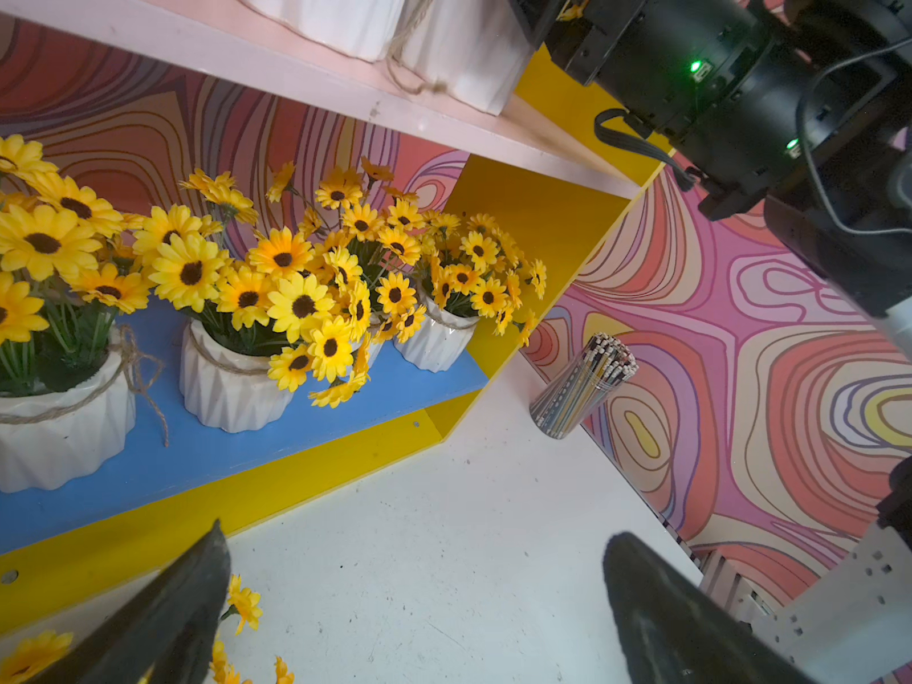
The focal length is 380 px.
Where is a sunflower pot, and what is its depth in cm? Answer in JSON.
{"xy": [235, 400], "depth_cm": 28.2}
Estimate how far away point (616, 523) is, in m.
0.624
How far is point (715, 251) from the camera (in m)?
0.638
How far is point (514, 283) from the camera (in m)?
0.383
